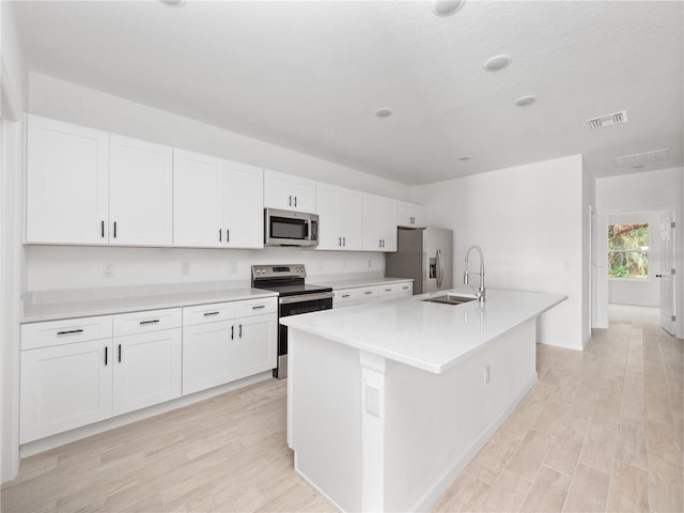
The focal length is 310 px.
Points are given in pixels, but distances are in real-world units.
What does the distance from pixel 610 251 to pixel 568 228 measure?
18.8 feet

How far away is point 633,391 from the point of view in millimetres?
2926

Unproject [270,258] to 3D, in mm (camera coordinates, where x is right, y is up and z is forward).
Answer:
(-873, -20, 3842)

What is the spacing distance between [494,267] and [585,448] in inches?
125

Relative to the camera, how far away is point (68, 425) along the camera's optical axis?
2.06m

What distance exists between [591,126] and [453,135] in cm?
134

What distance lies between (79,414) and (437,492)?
91.0 inches

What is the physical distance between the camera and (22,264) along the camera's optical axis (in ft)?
6.82

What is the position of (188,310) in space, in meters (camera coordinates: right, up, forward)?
(-1.26, -0.44, 2.58)

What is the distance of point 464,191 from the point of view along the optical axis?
536 cm

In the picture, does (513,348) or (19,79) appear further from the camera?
(513,348)

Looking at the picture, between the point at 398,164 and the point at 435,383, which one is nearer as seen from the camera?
the point at 435,383

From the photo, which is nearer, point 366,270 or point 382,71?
point 382,71

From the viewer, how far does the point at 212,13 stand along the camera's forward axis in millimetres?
1748

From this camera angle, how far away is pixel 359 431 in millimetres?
1468

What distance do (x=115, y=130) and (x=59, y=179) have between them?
788mm

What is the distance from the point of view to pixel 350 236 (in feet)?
14.4

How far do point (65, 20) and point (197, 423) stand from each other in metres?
2.76

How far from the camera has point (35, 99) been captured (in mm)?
2395

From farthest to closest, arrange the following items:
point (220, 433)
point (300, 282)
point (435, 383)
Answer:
point (300, 282)
point (220, 433)
point (435, 383)

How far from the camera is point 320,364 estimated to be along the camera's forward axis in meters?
1.71

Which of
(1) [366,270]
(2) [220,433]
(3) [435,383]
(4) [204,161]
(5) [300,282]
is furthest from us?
(1) [366,270]

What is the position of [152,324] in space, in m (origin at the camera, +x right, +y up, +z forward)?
(-1.45, -0.52, 2.38)
